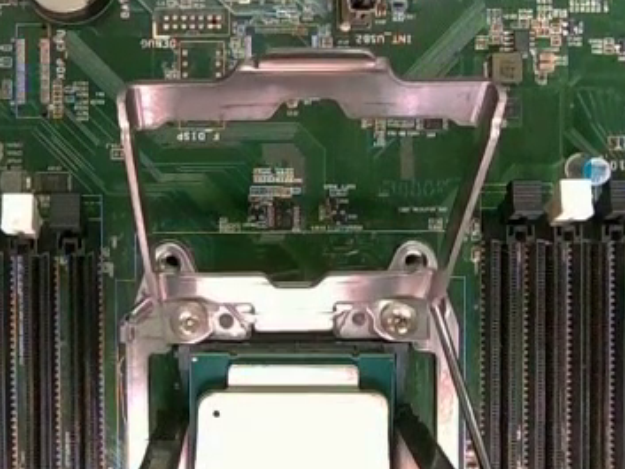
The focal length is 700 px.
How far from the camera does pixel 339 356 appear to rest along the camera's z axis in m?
0.16

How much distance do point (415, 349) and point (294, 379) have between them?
1.11 inches

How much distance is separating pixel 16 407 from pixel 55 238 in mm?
40

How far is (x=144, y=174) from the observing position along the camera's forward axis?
0.16m

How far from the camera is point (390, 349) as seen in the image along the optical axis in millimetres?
161

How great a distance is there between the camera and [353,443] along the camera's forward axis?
0.502ft

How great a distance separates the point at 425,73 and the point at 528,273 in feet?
0.17

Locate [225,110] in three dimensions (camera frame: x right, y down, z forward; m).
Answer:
(-0.020, -0.028, 0.156)

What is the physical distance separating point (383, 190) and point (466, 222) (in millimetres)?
20

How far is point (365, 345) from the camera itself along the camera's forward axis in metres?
0.16

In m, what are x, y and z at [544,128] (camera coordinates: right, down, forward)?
(0.053, -0.025, 0.165)

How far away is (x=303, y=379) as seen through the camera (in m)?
0.16

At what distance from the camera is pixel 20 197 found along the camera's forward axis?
0.449 feet

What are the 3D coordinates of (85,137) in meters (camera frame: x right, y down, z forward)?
(-0.052, -0.022, 0.155)

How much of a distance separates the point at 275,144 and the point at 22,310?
68 millimetres

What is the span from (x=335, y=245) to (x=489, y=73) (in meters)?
0.05

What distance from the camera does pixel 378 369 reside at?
0.16 metres

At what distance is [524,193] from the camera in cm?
14.6
